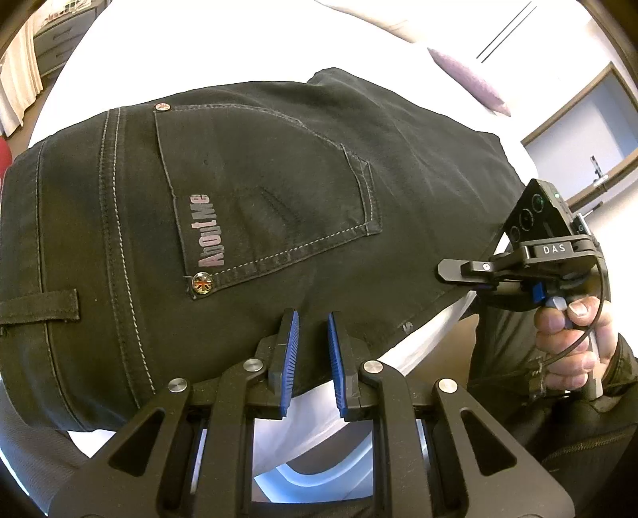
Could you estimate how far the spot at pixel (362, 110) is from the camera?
Roughly 200 millimeters
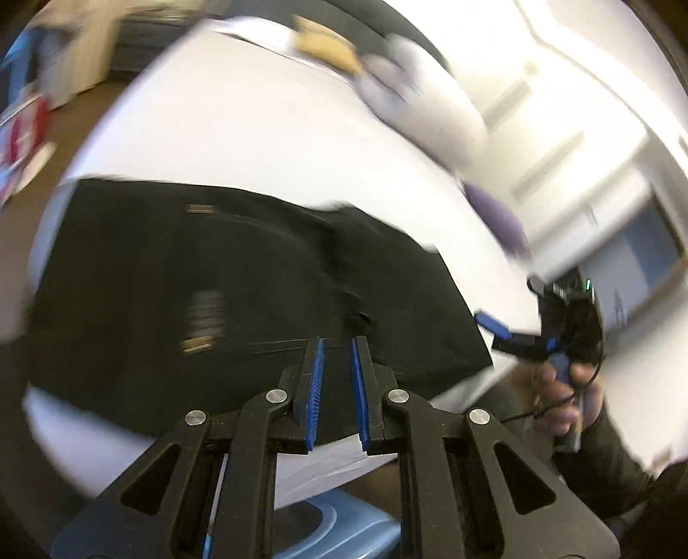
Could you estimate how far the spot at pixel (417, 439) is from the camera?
Roughly 63 millimeters
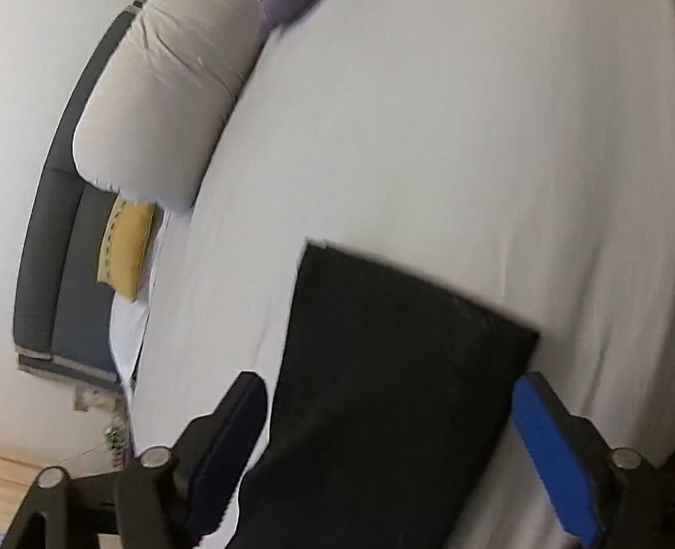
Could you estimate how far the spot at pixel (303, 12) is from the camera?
Roughly 696 millimeters
